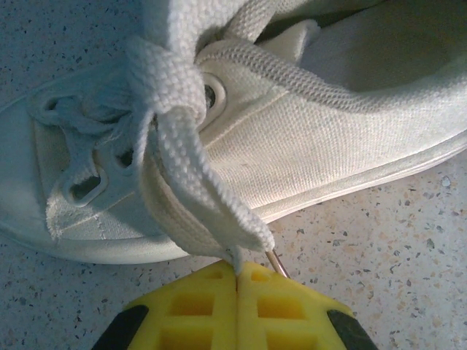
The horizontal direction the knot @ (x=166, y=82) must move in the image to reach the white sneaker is right.
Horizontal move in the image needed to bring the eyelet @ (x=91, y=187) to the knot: right.
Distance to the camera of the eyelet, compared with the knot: farther.
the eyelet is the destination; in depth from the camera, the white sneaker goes farther
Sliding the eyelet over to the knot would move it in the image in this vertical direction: up.
